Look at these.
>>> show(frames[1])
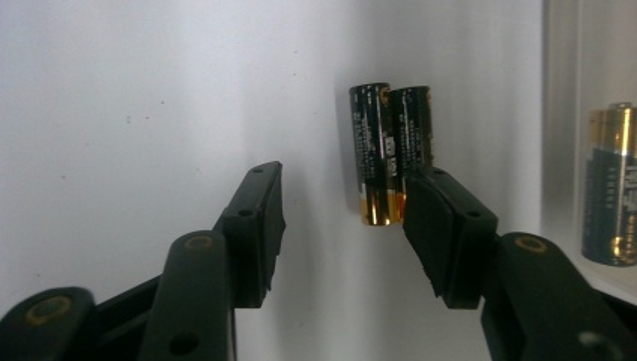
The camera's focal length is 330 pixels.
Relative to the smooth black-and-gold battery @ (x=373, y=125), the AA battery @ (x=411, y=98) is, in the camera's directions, 1.3 centimeters right, 0.9 centimeters up and 0.1 centimeters forward.
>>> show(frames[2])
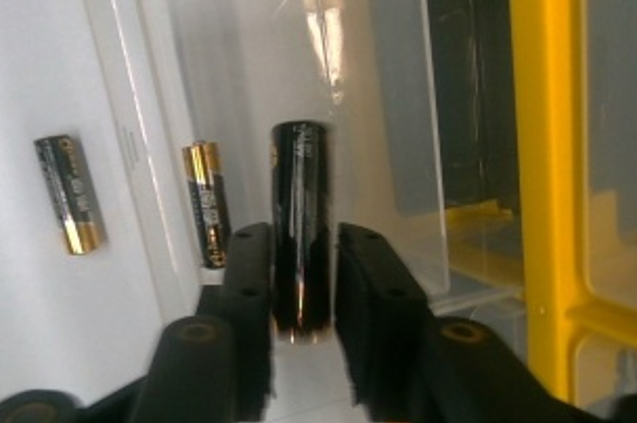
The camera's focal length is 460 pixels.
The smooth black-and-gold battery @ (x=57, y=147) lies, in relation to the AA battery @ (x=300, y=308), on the left side of it in the image.
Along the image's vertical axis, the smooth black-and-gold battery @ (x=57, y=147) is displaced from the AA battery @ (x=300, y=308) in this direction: up.
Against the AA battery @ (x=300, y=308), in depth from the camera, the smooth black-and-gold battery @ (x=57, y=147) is farther.
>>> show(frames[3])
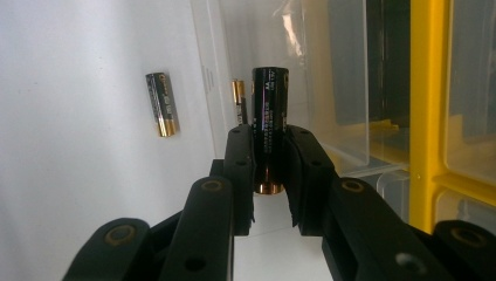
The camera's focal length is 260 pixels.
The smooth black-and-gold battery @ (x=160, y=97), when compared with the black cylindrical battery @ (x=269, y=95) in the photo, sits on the left.
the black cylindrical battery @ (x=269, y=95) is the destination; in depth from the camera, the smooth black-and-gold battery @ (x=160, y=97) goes closer
